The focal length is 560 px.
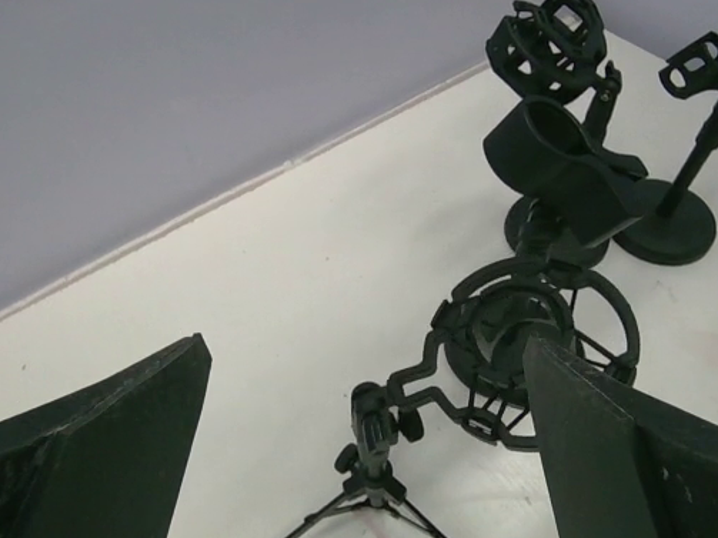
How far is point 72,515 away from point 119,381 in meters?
0.028

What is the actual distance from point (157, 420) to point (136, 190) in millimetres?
517

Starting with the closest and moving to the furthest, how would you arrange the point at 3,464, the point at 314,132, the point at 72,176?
the point at 3,464
the point at 72,176
the point at 314,132

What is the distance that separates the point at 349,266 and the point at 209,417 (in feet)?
0.658

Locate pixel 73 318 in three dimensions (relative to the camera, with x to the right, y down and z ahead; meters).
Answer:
(-0.279, 0.049, 0.558)

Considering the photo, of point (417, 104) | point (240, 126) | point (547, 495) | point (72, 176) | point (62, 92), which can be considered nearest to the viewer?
point (547, 495)

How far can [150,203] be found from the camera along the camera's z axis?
1.997 ft

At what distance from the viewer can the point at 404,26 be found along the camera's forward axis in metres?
0.677

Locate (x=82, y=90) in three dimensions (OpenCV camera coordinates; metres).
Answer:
(-0.237, -0.153, 0.494)

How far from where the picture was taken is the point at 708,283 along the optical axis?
0.543 metres

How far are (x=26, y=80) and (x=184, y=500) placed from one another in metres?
0.358

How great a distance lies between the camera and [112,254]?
0.606 m

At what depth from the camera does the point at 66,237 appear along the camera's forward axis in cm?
57.3

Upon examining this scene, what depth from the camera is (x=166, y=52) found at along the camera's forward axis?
20.38 inches

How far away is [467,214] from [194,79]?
0.312 meters

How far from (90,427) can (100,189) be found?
1.718 feet

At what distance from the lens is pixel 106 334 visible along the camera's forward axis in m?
0.545

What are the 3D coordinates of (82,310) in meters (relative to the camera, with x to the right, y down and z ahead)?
(-0.273, 0.041, 0.564)

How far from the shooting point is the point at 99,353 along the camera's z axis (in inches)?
20.94

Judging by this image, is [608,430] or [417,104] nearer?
[608,430]

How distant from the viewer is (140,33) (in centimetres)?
49.4

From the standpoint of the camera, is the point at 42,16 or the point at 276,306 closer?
the point at 42,16

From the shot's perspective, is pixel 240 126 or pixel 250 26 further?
pixel 240 126
